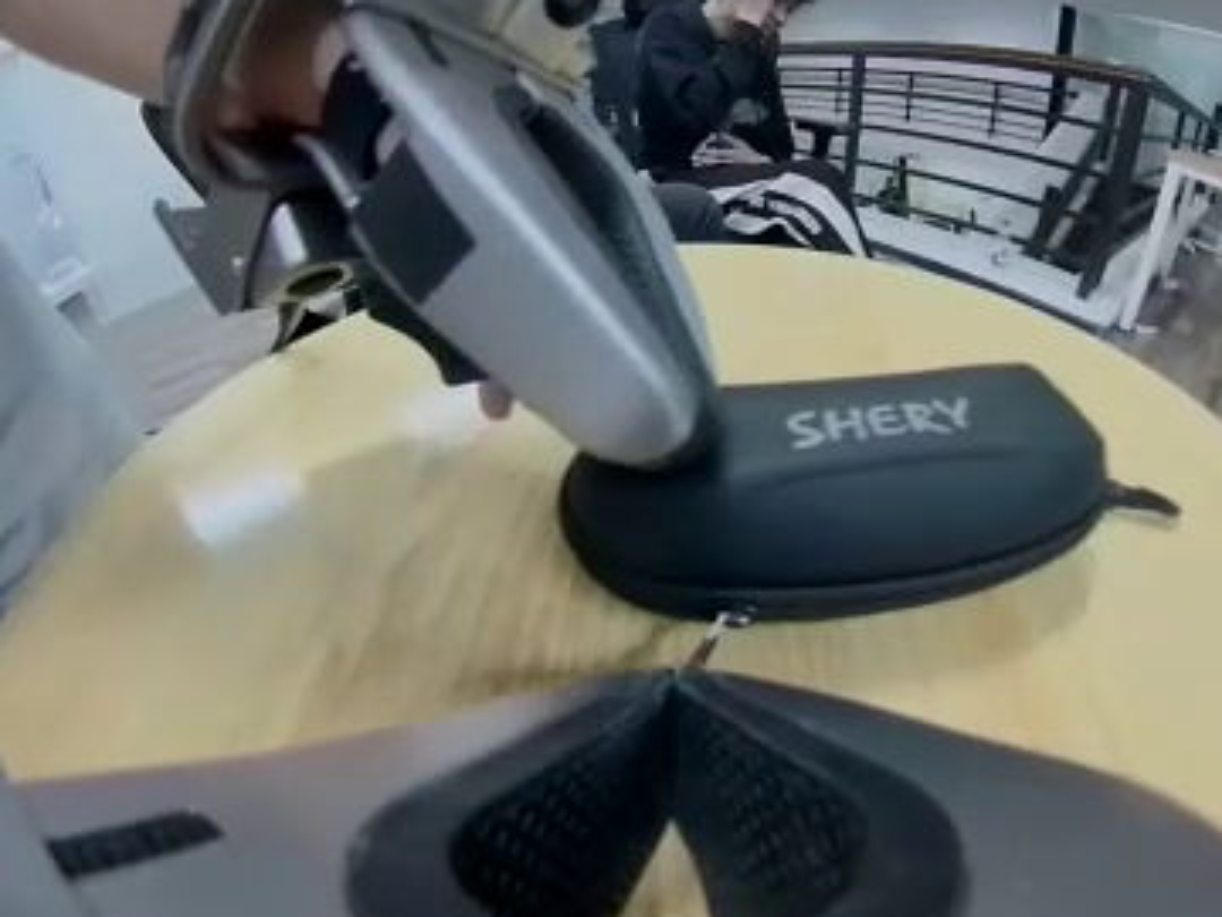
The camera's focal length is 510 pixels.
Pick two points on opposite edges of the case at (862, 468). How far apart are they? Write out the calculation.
True size ~ 6.5 cm
Edge pixels: (855, 380), (874, 610)
Size in the image = sqrt((874 - 855)**2 + (610 - 380)**2) = 231 px
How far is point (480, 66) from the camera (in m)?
0.10
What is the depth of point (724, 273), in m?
0.35
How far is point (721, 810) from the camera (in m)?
0.08
